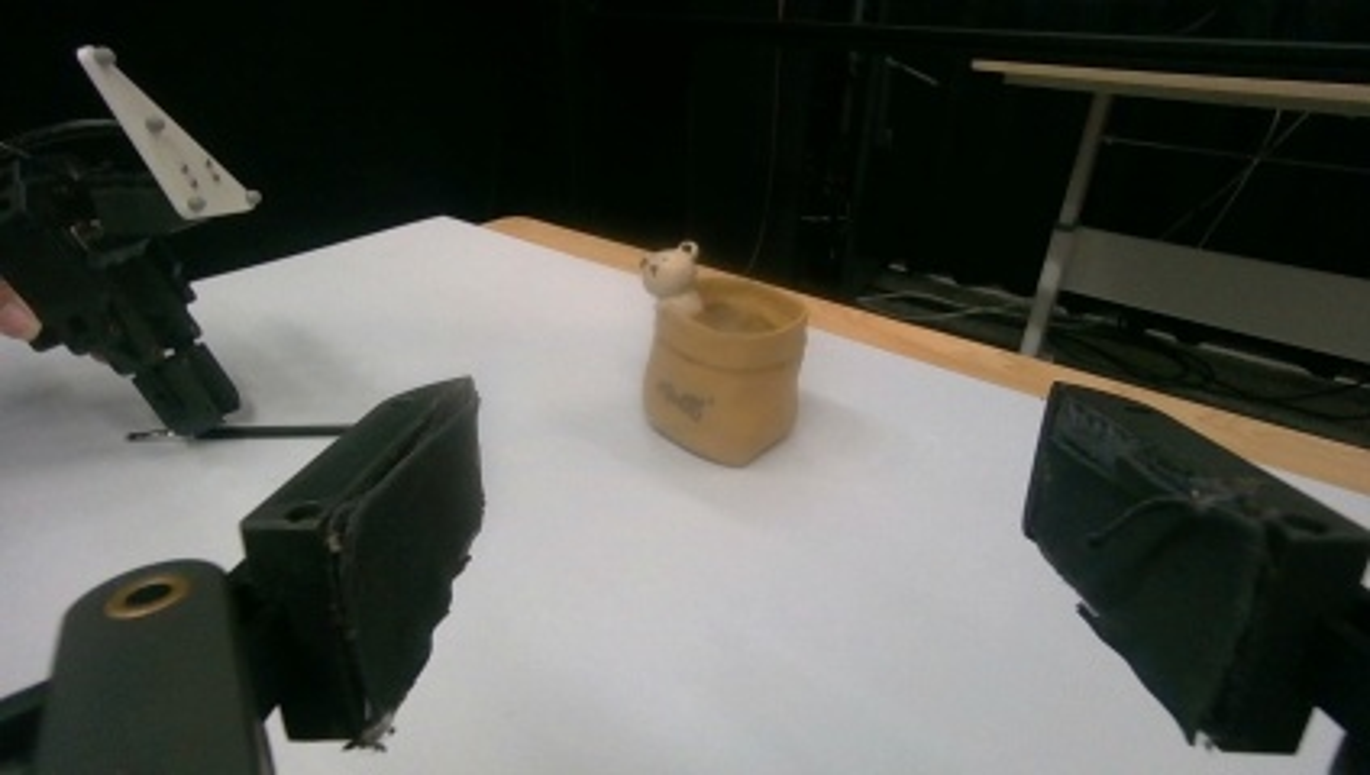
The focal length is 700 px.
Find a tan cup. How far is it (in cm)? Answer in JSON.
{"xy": [722, 379], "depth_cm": 33.9}
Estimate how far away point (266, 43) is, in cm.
104.1
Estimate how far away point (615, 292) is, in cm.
56.6
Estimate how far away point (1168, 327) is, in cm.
187.7
